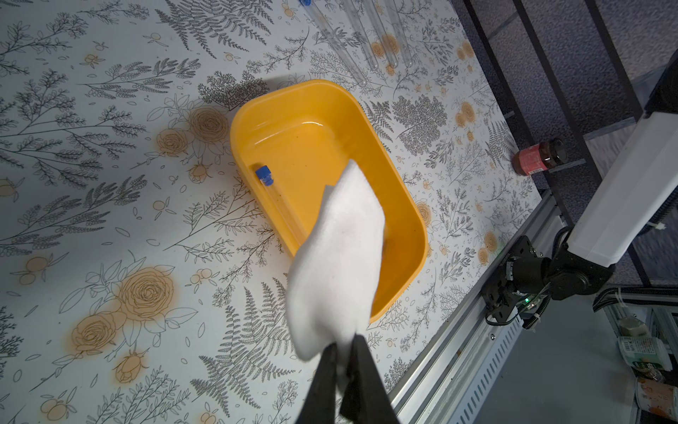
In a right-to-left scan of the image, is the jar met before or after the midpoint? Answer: Before
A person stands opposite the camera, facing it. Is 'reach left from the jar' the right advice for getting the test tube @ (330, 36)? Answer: No
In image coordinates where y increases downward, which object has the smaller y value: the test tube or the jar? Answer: The test tube
